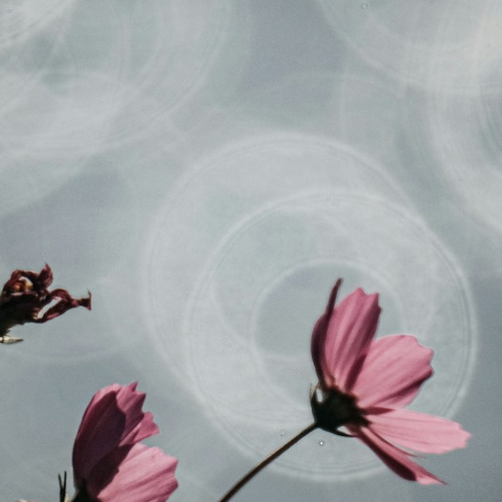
* **longest extent of the pink flower at x=376, y=385:** 7 centimeters
